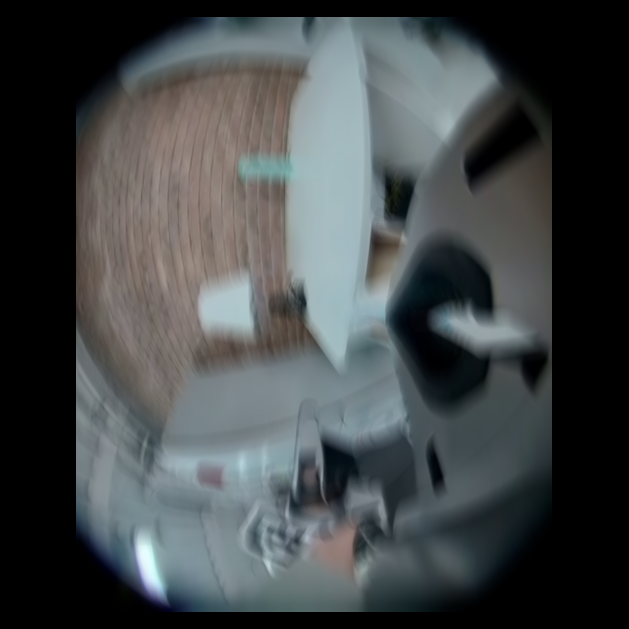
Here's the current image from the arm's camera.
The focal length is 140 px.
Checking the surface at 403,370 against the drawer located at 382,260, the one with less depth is the surface at 403,370.
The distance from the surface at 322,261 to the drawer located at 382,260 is 8 in.
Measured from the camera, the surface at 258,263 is 27 in away.
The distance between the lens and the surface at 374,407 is 22 in.
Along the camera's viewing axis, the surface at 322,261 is 14 in out.
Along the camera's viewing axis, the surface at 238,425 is 17 in out.
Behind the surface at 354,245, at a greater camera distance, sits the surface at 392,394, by 14 in.
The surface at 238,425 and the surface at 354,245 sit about 28 in from each other.
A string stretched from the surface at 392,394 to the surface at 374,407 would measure 4 in.
